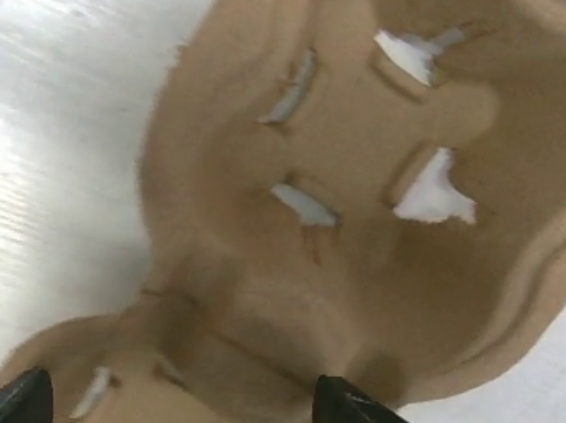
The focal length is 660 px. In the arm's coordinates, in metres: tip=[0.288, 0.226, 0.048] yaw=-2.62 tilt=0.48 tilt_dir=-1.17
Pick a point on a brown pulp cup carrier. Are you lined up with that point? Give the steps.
Brown pulp cup carrier: pixel (473, 58)
Spot straight below the gripper: (179, 388)
Gap right in the image: about 0.073 m
Gap up in the image: about 0.070 m
Image right, in the arm's axes = (cos(yaw), sin(yaw)) = (cos(-2.62), sin(-2.62)) = (-0.867, -0.498)
Image up, in the arm's axes = (-sin(yaw), cos(yaw)) = (0.498, -0.867)
Move = gap right * image right + gap up * image up = 0.073 * (-0.867, -0.498) + 0.070 * (0.498, -0.867) = (-0.028, -0.097) m
Target = tip + move = (0.288, 0.226) + (-0.028, -0.097) = (0.260, 0.129) m
Distance to move = sqrt((-0.028)^2 + (-0.097)^2) = 0.101 m
Lined up (within 0.02 m)? 0.101 >= 0.02, so no
